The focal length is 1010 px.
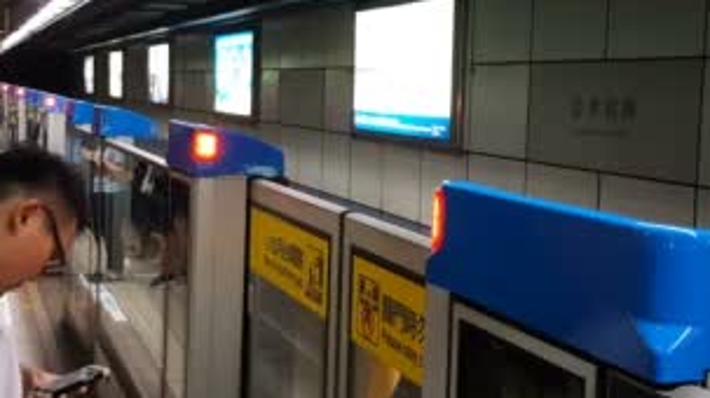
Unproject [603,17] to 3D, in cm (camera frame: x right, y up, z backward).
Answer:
(146, 107, -590)

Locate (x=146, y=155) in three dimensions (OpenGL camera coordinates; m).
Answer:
(-0.83, 0.17, -4.05)

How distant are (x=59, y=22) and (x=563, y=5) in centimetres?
966

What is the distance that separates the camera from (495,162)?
702cm

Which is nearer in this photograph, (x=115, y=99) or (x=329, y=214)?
(x=329, y=214)

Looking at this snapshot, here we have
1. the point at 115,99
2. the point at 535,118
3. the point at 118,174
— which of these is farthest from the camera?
the point at 115,99

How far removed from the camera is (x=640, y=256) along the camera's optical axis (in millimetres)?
1059

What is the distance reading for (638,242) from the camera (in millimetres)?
1065

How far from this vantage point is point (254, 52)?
11.9 m

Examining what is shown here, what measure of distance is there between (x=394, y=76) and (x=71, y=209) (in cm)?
648

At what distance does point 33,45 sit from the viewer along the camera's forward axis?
73.1 ft

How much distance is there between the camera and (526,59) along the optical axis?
6669mm

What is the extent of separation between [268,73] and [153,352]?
25.5 feet

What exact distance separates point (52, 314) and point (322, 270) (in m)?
5.73

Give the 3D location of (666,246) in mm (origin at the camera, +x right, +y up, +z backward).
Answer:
(318, -49, -1038)

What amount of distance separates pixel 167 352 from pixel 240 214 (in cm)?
78

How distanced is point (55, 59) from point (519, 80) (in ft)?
76.5

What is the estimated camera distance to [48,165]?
1.86 m

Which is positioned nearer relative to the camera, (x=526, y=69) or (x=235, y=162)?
(x=235, y=162)

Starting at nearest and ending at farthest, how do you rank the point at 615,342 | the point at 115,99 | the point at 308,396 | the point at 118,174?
the point at 615,342 → the point at 308,396 → the point at 118,174 → the point at 115,99

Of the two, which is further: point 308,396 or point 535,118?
point 535,118

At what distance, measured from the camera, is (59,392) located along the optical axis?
2.29 meters

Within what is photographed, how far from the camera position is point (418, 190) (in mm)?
8170
